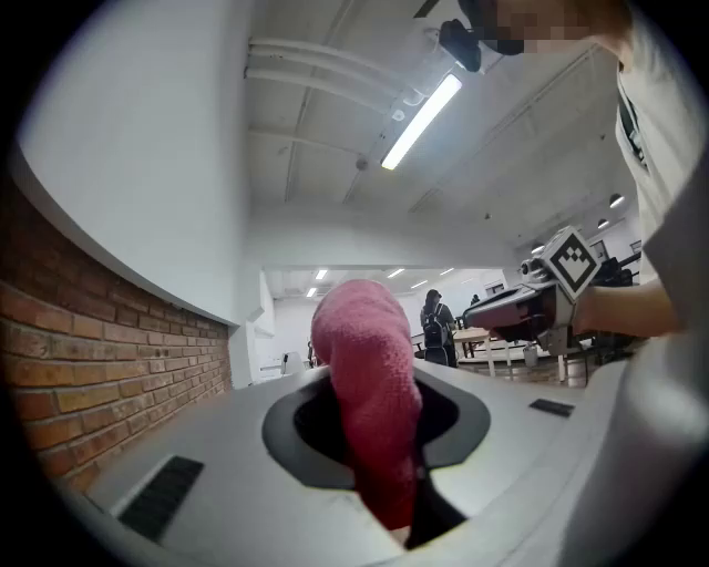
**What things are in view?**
A fuzzy pink item, a brick wall, ceiling lights, pipes, tables, people, a backpack and a handheld device with a black-and-white marker.

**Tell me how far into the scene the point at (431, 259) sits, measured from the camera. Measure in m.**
around 3.16 m

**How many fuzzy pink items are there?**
Just one.

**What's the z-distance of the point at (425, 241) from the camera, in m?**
around 3.24 m

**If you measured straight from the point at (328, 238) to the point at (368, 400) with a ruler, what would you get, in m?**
around 2.40 m

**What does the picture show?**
A fisheye view from a gripper holding a fuzzy pink item in a white room with a brick wall on the left, with a person holding a device on the right.

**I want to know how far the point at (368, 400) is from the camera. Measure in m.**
around 0.06 m

